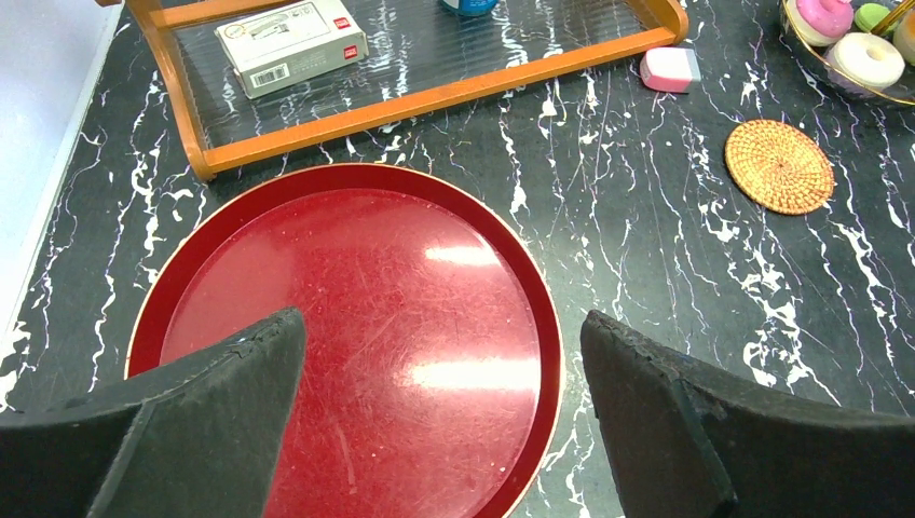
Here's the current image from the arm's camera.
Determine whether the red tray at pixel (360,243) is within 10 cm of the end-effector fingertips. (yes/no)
no
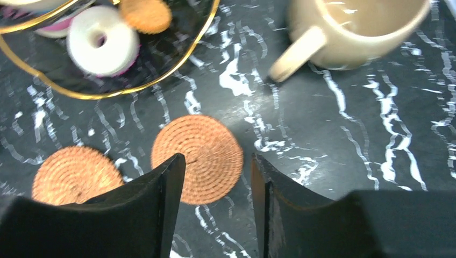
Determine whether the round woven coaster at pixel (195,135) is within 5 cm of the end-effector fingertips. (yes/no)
no
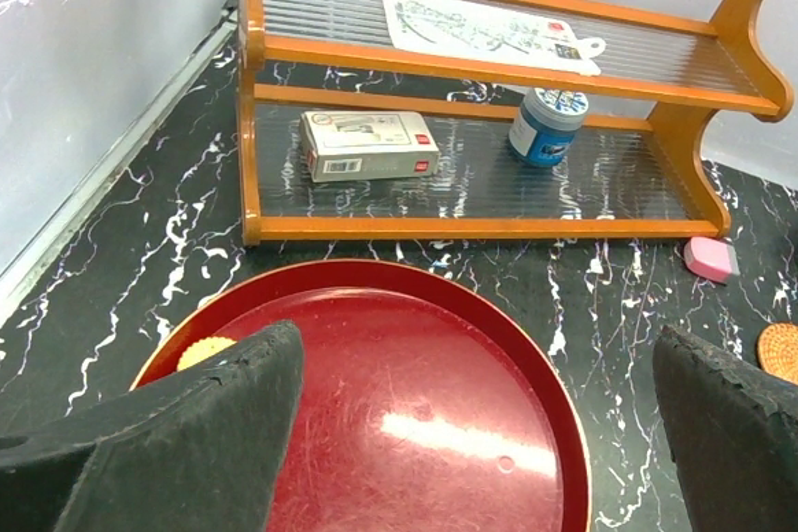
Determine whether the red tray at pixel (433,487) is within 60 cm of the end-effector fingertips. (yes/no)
yes
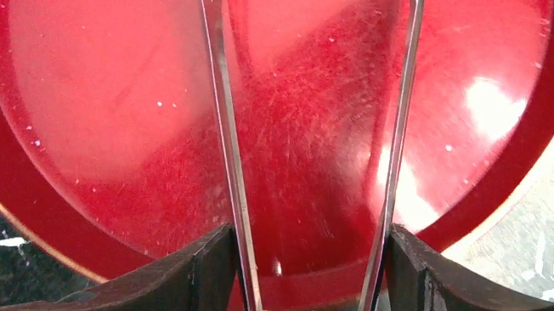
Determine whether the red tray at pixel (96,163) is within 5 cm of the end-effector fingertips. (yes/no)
no
